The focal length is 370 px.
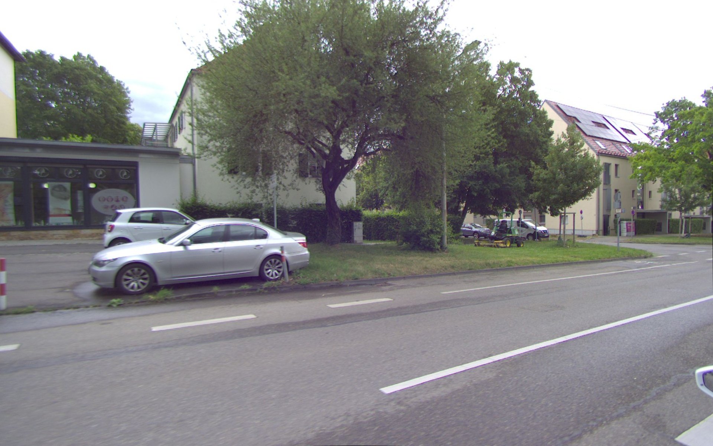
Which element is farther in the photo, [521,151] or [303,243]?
[521,151]

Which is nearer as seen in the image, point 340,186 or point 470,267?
point 470,267

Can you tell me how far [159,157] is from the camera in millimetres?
17514

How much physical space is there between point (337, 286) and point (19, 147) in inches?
610

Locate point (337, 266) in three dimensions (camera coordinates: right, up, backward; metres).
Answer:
(-0.61, -1.09, -10.13)

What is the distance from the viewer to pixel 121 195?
16.8 metres

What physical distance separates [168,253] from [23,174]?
499 inches

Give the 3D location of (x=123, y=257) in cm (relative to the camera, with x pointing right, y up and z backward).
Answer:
(-471, -61, -732)

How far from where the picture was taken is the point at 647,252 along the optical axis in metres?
19.3

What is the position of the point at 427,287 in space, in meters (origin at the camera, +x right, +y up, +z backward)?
(1.63, -1.42, -8.77)

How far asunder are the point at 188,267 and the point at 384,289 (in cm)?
436

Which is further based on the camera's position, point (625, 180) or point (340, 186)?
point (625, 180)

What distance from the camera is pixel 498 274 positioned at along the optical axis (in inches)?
430

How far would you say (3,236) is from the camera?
1503cm

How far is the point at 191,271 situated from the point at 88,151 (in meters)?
12.3

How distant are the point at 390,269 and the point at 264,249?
3.75m

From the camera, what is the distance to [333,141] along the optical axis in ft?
39.8

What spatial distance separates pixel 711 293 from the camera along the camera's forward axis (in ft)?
26.8

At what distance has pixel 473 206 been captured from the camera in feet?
98.2

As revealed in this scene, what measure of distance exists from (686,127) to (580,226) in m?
12.7

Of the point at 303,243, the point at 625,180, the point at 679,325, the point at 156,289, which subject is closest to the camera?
the point at 679,325

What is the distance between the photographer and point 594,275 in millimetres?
10867

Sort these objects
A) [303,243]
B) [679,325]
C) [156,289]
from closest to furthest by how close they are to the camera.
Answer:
[679,325], [156,289], [303,243]
